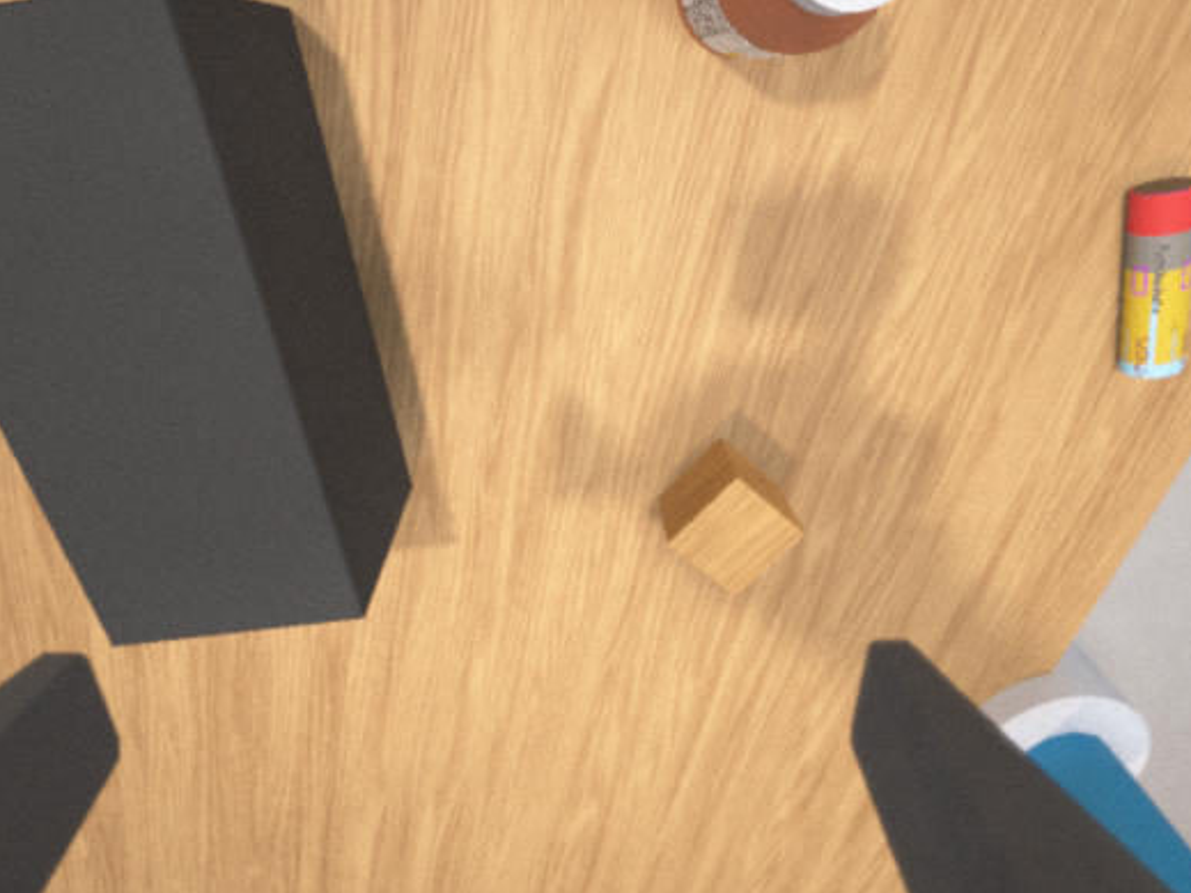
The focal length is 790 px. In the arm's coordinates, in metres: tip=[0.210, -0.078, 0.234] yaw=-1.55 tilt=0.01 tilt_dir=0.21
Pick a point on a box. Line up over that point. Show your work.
Box: pixel (168, 306)
Spot straight below the gripper: (541, 260)
Offset right in the image ≈ -0.096 m
Offset up in the image ≈ 0.009 m (measured parallel to the ground, though from here the point appears below the landing spot)
Image right, in the arm's axes = (cos(yaw), sin(yaw)) = (cos(-1.55), sin(-1.55)) = (0.021, -1.000)
Image up, in the arm's axes = (-sin(yaw), cos(yaw)) = (1.000, 0.021)
Move = offset right * image right + offset up * image up = -0.096 * (0.021, -1.000) + 0.009 * (1.000, 0.021) = (0.007, 0.096) m
Goal = tip + move = (0.210, -0.078) + (0.007, 0.096) = (0.217, 0.018) m
Length of the move = sqrt(0.007^2 + 0.096^2) = 0.096 m
Already lined up (within 0.02 m)? 0.096 >= 0.02, so no
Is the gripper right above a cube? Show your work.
Cube: pixel (728, 517)
Spot straight below the gripper: (541, 260)
Offset right in the image ≈ 0.071 m
Offset up in the image ≈ -0.090 m
Image right, in the arm's axes = (cos(yaw), sin(yaw)) = (cos(-1.55), sin(-1.55)) = (0.021, -1.000)
Image up, in the arm's axes = (-sin(yaw), cos(yaw)) = (1.000, 0.021)
Move = offset right * image right + offset up * image up = 0.071 * (0.021, -1.000) + (-0.090) * (1.000, 0.021) = (-0.089, -0.073) m
Goal = tip + move = (0.210, -0.078) + (-0.089, -0.073) = (0.121, -0.151) m
Length of the move = sqrt((-0.089)^2 + (-0.073)^2) = 0.115 m
Lined up (within 0.02 m)? 0.115 >= 0.02, so no
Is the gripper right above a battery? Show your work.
Battery: pixel (1160, 276)
Spot straight below the gripper: (541, 260)
Offset right in the image ≈ 0.224 m
Offset up in the image ≈ -0.004 m
Image right, in the arm's axes = (cos(yaw), sin(yaw)) = (cos(-1.55), sin(-1.55)) = (0.021, -1.000)
Image up, in the arm's axes = (-sin(yaw), cos(yaw)) = (1.000, 0.021)
Move = offset right * image right + offset up * image up = 0.224 * (0.021, -1.000) + (-0.004) * (1.000, 0.021) = (0.001, -0.224) m
Goal = tip + move = (0.210, -0.078) + (0.001, -0.224) = (0.211, -0.302) m
Length of the move = sqrt(0.001^2 + (-0.224)^2) = 0.224 m
Lined up (within 0.02 m)? 0.224 >= 0.02, so no
